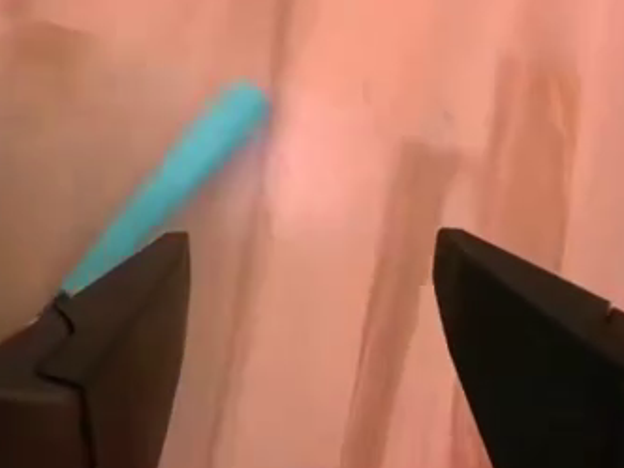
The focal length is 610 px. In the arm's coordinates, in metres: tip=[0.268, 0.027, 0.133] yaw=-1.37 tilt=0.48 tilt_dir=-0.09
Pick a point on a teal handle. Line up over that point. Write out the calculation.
Teal handle: at (230, 121)
Spot straight below the gripper: (232, 232)
Error right in the picture ≈ -0.002 m
Error up in the picture ≈ 0.045 m
Picture right, in the arm's axes = (cos(yaw), sin(yaw)) = (cos(-1.37), sin(-1.37)) = (0.199, -0.980)
Picture up, in the arm's axes = (-sin(yaw), cos(yaw)) = (0.980, 0.199)
Move = error right × picture right + error up × picture up = -0.002 × (0.199, -0.980) + 0.045 × (0.980, 0.199) = (0.044, 0.011) m
Target = tip + move = (0.268, 0.027) + (0.044, 0.011) = (0.312, 0.038) m
Distance to move = √(0.044² + 0.011²) = 0.045 m
Lined up to begin with (within 0.02 m)? 0.045 ≥ 0.02, so no
